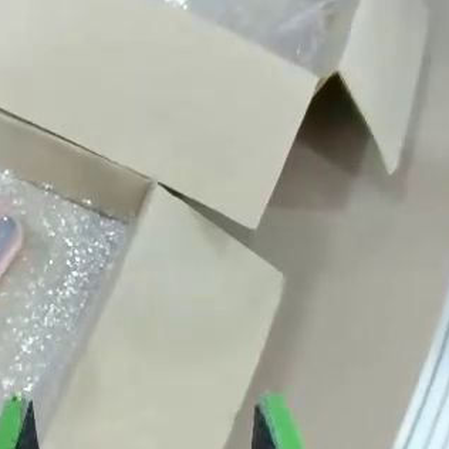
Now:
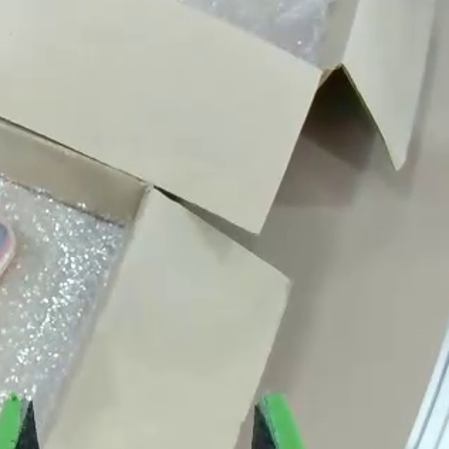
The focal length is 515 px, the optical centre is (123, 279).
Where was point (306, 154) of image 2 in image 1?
[300, 157]
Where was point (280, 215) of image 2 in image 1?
[275, 215]
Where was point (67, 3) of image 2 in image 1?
[79, 9]
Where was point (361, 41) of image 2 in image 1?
[357, 51]
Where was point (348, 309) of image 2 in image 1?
[340, 307]
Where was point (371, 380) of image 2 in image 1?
[361, 376]
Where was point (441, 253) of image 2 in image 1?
[430, 257]
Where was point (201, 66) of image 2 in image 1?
[204, 71]
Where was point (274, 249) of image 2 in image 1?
[270, 246]
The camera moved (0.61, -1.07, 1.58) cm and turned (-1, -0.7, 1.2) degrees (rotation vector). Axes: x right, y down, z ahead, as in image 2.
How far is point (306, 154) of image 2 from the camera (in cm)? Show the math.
In image 1: (300, 157)
Lens distortion: too large to triangulate
Estimated depth ≈ 40.0 cm
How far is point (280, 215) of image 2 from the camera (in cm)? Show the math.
In image 1: (275, 215)
Lens distortion: too large to triangulate
Estimated depth ≈ 38.9 cm
